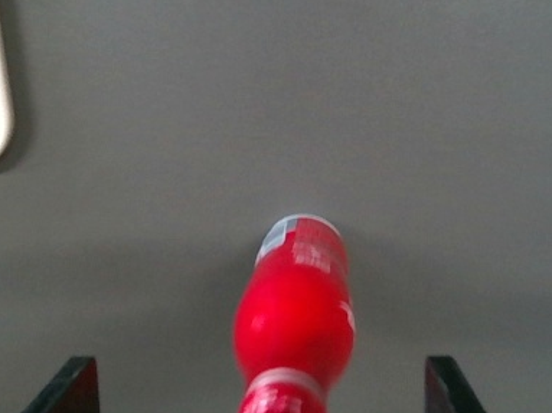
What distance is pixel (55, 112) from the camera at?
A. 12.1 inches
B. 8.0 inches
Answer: A. 12.1 inches
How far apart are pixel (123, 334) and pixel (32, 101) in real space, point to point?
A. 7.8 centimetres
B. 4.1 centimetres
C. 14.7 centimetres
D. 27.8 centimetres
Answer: C. 14.7 centimetres
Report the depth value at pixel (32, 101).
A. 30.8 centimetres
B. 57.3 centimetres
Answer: A. 30.8 centimetres
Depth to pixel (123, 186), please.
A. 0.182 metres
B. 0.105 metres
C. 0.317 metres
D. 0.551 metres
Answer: C. 0.317 metres
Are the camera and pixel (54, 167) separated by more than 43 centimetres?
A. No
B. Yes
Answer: A. No
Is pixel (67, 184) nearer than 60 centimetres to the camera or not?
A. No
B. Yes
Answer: B. Yes
